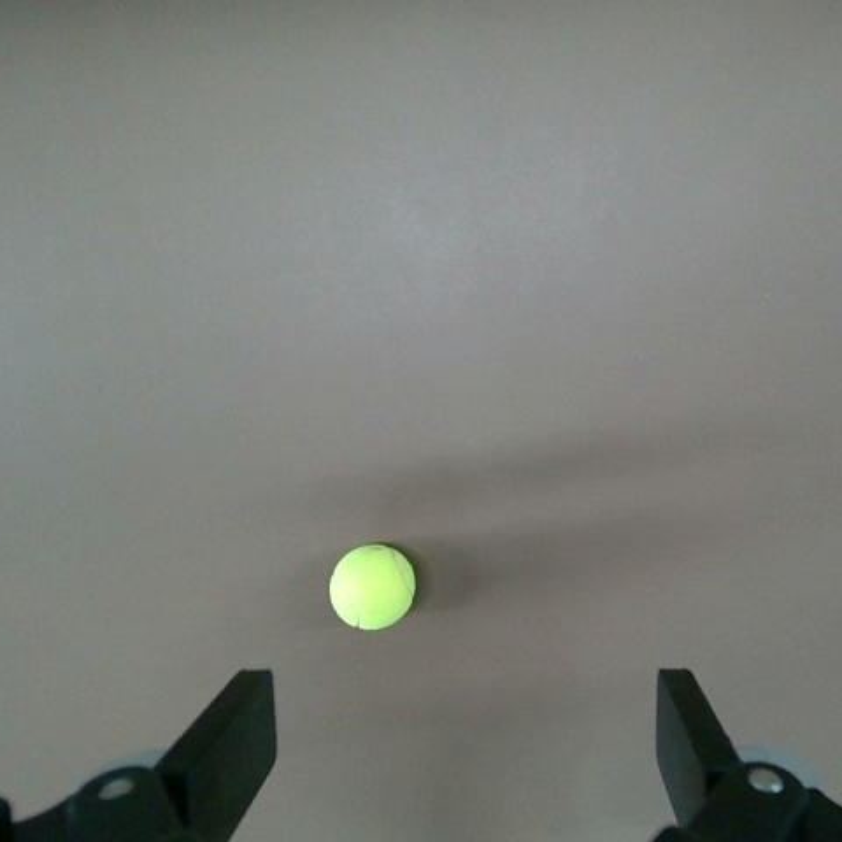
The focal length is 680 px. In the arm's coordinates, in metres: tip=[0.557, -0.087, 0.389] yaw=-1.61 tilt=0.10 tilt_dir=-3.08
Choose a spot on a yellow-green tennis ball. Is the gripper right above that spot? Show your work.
Yellow-green tennis ball: pixel (374, 577)
Where the gripper would land: (493, 415)
Gap right in the picture ≈ -0.093 m
Gap up in the picture ≈ -0.117 m
Picture right, in the arm's axes = (cos(yaw), sin(yaw)) = (cos(-1.61), sin(-1.61)) = (-0.039, -0.999)
Picture up, in the arm's axes = (-sin(yaw), cos(yaw)) = (0.999, -0.039)
Move = gap right · picture right + gap up · picture up = -0.093 · (-0.039, -0.999) + (-0.117) · (0.999, -0.039) = (-0.113, 0.097) m
New position = tip + move = (0.557, -0.087) + (-0.113, 0.097) = (0.444, 0.010) m
Length of the move = √((-0.113)² + 0.097²) = 0.149 m
Lined up (within 0.02 m)? 0.149 ≥ 0.02, so no
